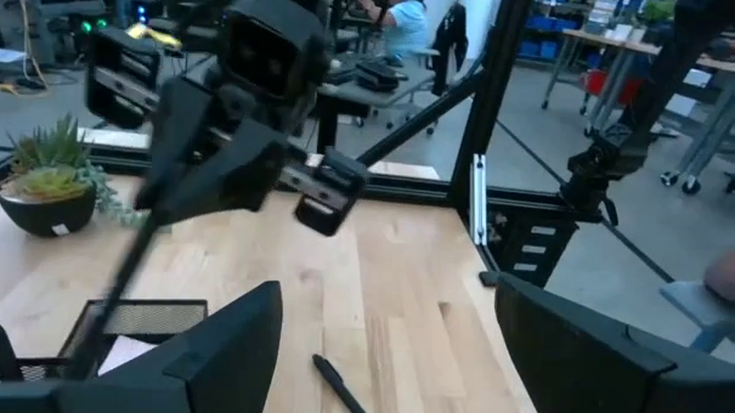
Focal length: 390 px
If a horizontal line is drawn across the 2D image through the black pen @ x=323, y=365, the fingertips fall above it.
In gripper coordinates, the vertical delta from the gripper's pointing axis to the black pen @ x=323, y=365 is 196 mm down.
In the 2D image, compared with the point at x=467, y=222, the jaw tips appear lower.
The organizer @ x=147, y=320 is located 323 mm from the end effector's fingertips.
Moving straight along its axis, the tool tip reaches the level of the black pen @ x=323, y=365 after 204 mm.
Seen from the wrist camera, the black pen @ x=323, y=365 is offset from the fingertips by 35 mm to the left.
